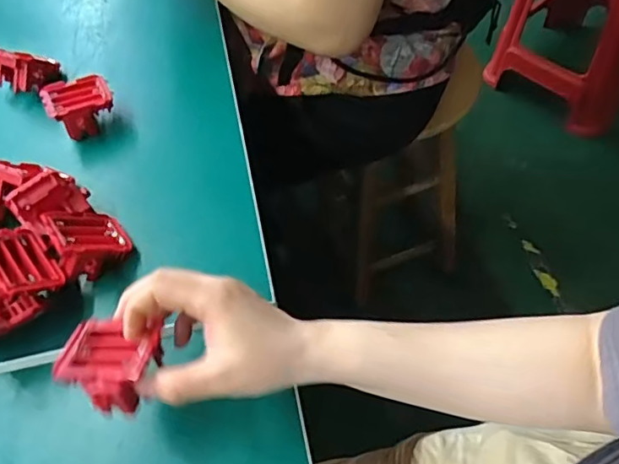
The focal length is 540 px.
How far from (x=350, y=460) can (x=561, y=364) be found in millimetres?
248

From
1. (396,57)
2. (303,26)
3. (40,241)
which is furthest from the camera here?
(396,57)

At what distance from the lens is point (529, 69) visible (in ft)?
5.051

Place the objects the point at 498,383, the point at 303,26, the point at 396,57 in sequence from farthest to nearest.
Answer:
the point at 396,57 → the point at 303,26 → the point at 498,383

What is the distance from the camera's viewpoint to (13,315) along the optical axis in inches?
15.79

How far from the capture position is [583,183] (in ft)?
4.658

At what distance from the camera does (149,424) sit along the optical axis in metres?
0.393

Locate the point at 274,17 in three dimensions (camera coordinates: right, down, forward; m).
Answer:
(-0.035, -0.207, 0.539)

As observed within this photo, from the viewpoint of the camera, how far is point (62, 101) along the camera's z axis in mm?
549

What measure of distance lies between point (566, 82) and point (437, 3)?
1.027 meters

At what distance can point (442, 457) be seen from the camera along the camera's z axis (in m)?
0.485

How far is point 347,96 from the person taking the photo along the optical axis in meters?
0.682

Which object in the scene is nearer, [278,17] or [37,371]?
[37,371]

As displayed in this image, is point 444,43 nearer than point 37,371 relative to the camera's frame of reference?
No

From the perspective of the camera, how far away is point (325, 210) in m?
1.238

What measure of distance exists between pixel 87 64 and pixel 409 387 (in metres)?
0.533

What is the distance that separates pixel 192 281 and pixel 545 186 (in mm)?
1285

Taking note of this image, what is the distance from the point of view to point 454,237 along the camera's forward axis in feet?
4.045

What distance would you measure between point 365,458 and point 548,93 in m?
1.316

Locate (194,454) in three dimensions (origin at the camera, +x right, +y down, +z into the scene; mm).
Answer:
(-83, 161, 380)

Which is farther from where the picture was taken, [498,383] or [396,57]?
[396,57]

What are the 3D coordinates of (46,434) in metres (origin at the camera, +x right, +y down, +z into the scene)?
(-0.199, 0.153, 0.397)

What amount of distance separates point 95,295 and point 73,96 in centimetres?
22.3
